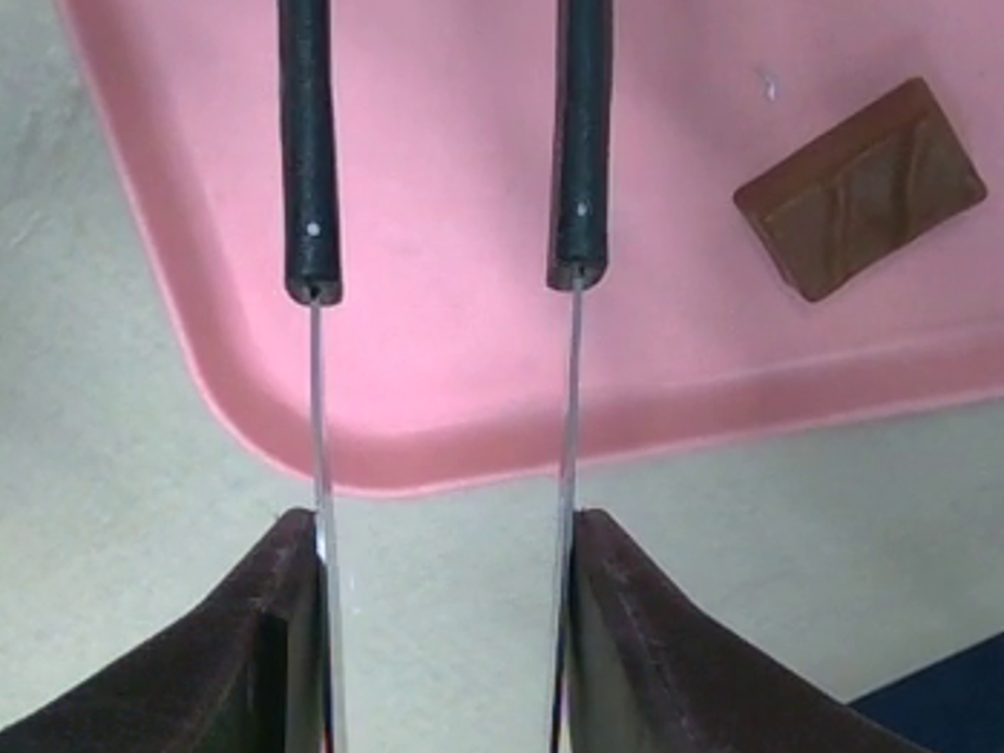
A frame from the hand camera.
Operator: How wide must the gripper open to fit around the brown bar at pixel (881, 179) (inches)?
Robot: 0.8 inches
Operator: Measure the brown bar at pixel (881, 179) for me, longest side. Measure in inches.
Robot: 1.3 inches
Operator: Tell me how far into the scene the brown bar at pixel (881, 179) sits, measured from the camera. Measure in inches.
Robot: 7.7 inches
